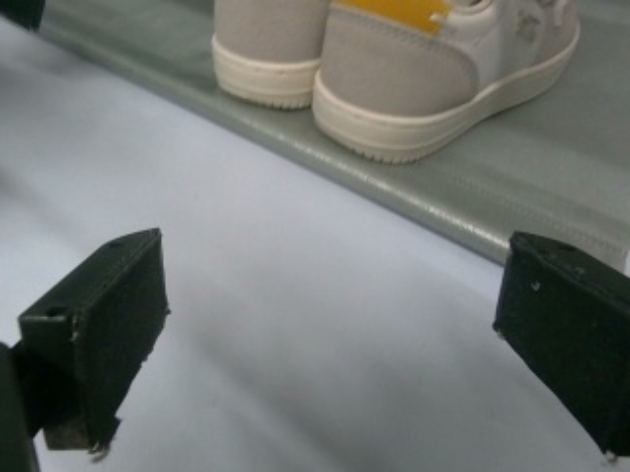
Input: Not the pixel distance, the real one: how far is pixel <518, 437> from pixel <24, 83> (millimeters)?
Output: 261
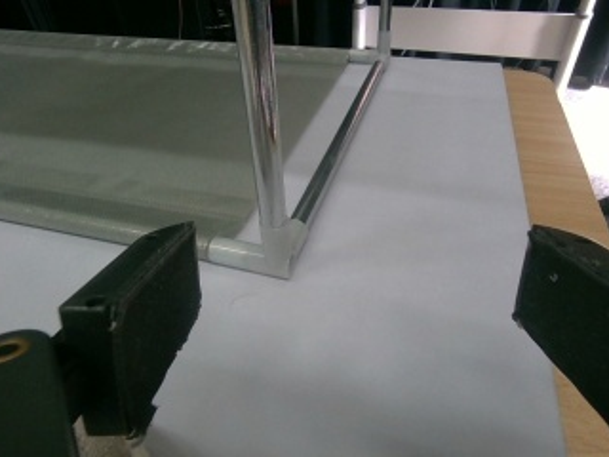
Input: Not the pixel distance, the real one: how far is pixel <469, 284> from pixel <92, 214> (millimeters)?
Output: 174
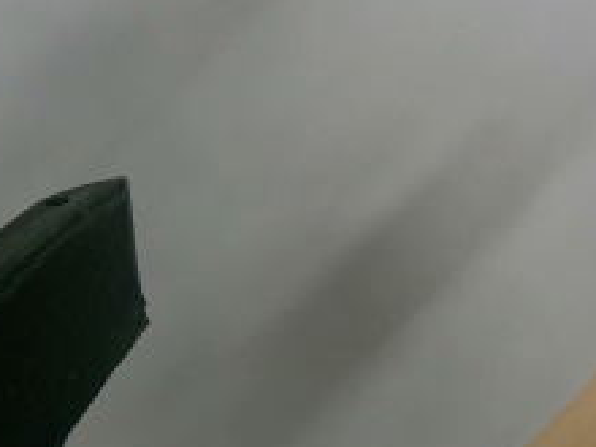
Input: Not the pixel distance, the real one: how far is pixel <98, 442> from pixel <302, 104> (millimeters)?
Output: 102
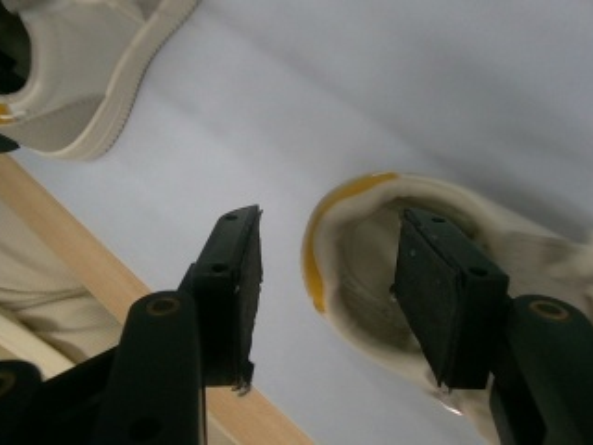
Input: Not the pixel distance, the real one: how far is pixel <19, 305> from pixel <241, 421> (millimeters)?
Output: 213
